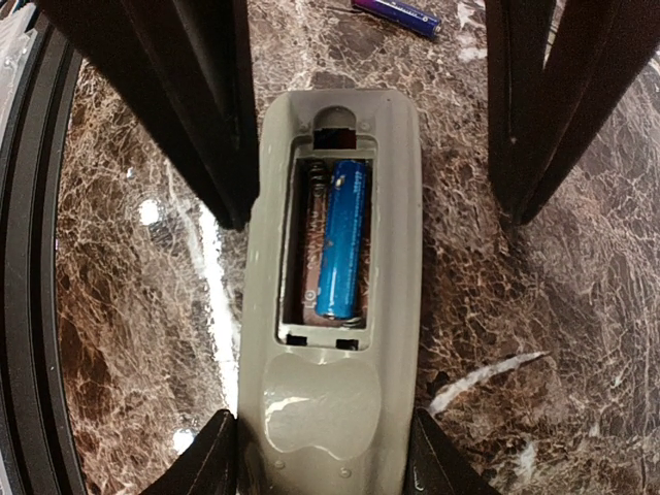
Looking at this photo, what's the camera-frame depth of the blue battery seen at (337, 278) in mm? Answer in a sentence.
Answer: It's about 90 mm away.
